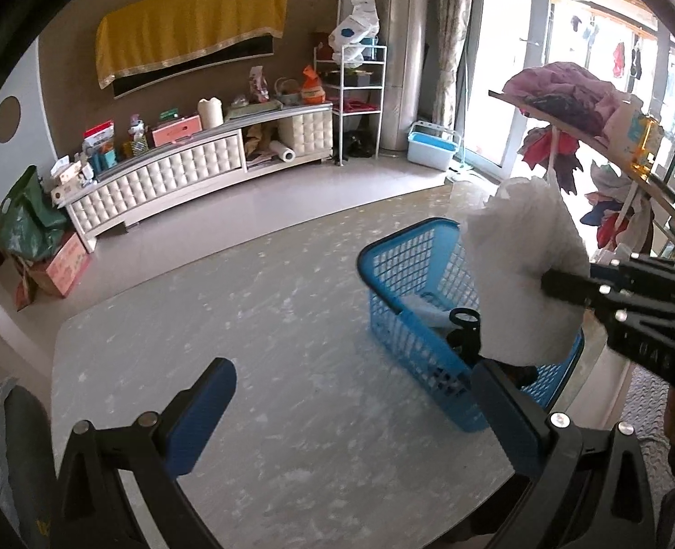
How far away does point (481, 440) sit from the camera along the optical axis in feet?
0.88

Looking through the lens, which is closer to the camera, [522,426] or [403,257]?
[522,426]

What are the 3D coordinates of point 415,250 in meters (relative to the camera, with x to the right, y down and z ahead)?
(0.105, -0.033, 0.368)

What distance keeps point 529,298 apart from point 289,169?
5.731ft

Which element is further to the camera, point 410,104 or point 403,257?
point 410,104

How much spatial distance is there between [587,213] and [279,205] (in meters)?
1.36

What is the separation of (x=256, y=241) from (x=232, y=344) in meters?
0.23

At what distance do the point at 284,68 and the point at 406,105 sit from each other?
0.86 metres

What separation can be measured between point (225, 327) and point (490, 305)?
0.36m

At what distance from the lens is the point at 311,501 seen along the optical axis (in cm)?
23.1

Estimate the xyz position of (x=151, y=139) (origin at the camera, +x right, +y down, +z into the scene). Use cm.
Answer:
(-96.9, -69.2, 107.6)

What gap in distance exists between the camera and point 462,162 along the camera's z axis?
179.2 centimetres

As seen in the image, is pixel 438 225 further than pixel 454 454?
Yes

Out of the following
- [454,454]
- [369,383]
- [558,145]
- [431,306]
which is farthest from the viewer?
[558,145]

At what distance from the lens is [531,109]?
494 mm

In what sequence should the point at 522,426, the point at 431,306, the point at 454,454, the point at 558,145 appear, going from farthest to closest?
the point at 558,145
the point at 431,306
the point at 454,454
the point at 522,426

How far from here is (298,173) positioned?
5.429 feet

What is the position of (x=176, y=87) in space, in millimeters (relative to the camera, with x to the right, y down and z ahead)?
(-953, -1085, 1148)

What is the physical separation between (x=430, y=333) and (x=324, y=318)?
0.653 feet

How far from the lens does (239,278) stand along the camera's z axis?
1.522 feet

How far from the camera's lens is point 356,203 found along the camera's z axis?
1.42 meters

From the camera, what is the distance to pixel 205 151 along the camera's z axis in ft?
4.22

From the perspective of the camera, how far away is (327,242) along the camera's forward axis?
0.53m
